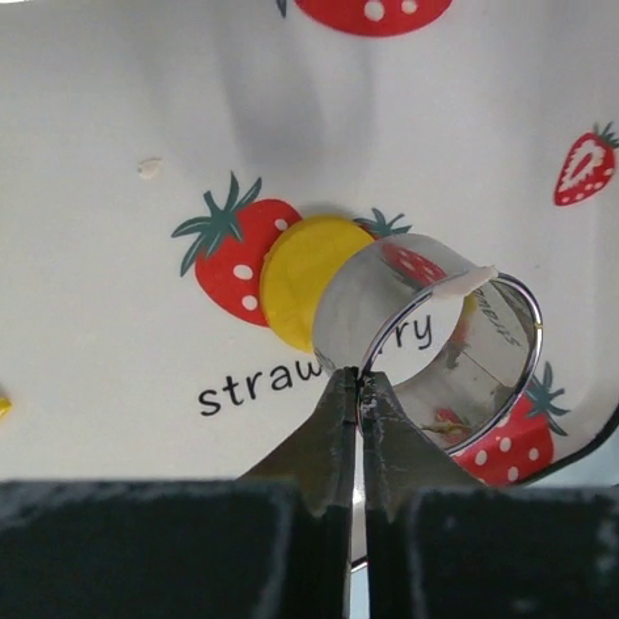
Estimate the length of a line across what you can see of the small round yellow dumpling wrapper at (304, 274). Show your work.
Actual size ≈ 5.1 cm
Opposite edges: (274, 331), (337, 216)
Apparent size = √((337 - 274)² + (331 - 216)²) = 131 px
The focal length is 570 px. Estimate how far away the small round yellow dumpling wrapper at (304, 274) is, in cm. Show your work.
Distance = focal length × actual size / apparent size = 570 × 5.1 / 131 = 22.2 cm
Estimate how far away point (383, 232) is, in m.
0.236
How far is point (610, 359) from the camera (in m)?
0.323
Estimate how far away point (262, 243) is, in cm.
21.4
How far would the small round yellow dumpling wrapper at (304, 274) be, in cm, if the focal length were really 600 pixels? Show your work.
Distance = focal length × actual size / apparent size = 600 × 5.1 / 131 = 23.4 cm
